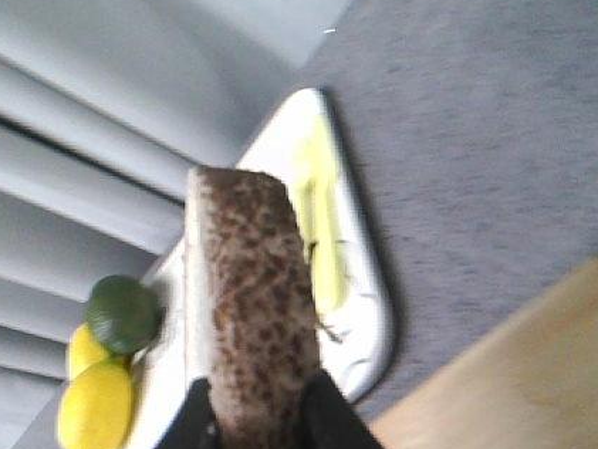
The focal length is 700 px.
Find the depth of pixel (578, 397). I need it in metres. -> Estimated at 0.250 metres.
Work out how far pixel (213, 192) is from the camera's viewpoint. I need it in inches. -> About 4.7 inches from the camera.
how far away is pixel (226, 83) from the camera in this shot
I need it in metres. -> About 0.642 metres.
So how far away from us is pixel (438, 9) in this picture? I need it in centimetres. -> Approximately 44.9 centimetres.
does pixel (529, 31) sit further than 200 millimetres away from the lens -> yes
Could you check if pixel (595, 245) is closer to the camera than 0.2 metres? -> no
